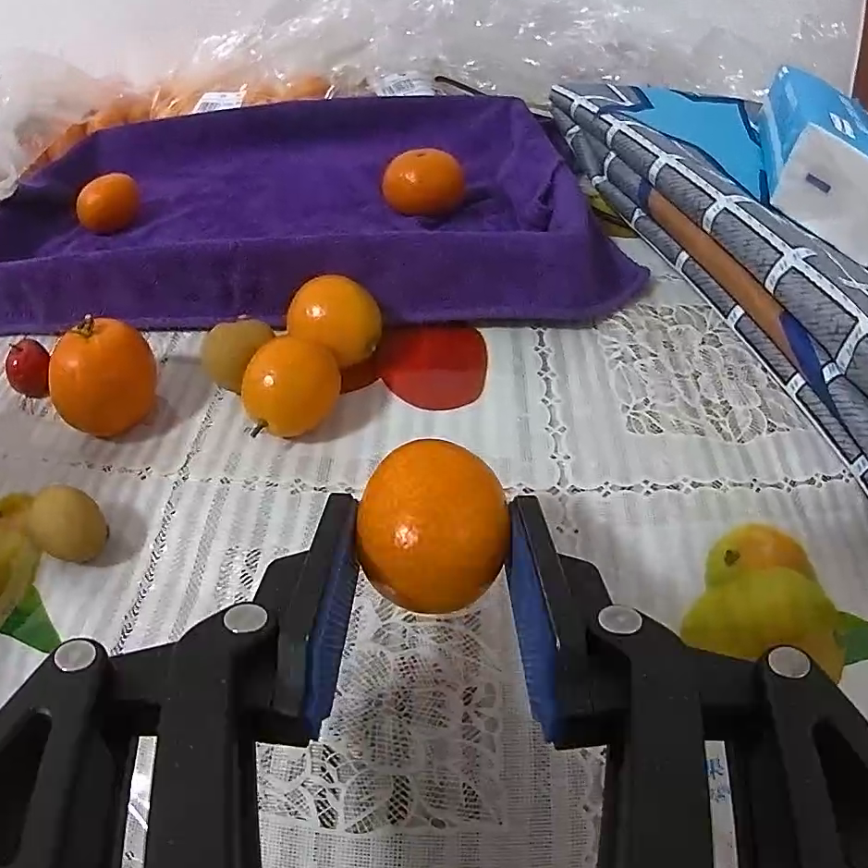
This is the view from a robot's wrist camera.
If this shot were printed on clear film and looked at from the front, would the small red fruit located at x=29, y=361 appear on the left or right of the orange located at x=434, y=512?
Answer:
Left.
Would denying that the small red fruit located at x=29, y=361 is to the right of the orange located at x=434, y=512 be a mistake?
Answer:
No.
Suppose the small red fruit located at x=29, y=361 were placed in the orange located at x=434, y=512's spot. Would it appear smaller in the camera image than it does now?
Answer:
No.
